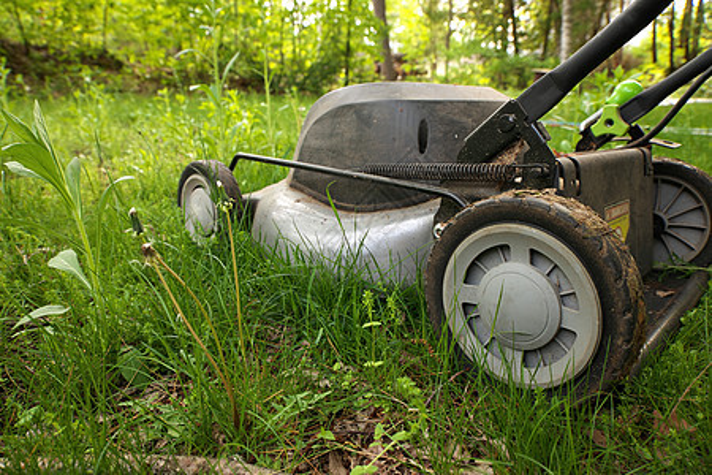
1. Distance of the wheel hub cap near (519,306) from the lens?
66.6 cm
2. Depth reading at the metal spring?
77.4 cm
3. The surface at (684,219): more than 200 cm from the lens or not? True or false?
False
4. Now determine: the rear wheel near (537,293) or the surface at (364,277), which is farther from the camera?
The surface at (364,277)
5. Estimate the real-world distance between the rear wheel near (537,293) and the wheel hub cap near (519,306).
2.2 cm
